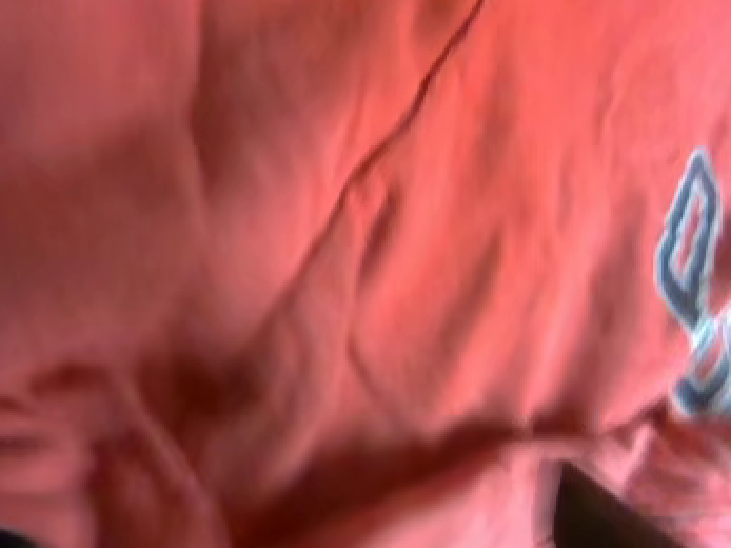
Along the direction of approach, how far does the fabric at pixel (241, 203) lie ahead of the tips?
2.9 cm

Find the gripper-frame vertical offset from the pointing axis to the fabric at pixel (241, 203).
up by 3.3 cm

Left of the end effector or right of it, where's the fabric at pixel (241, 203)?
left

